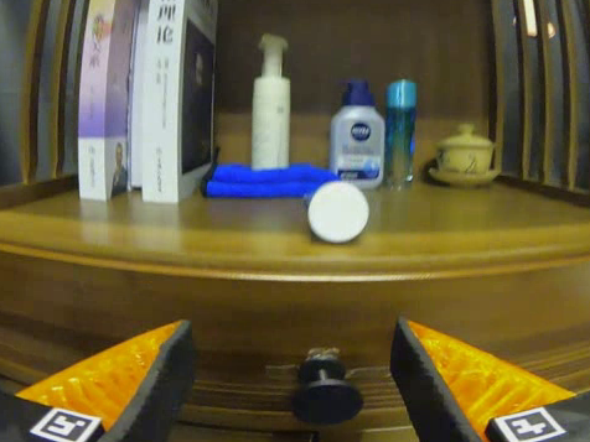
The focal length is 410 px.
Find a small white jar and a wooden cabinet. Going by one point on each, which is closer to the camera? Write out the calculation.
Small white jar: at (339, 212), depth ≈ 23.7 cm
Wooden cabinet: at (304, 301), depth ≈ 20.5 cm
Compare the depths: 20.5 < 23.7
Answer: wooden cabinet
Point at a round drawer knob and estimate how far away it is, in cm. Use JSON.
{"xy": [325, 398], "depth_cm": 16.5}
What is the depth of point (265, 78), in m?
0.44
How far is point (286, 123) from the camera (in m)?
0.45
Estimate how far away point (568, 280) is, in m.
0.21
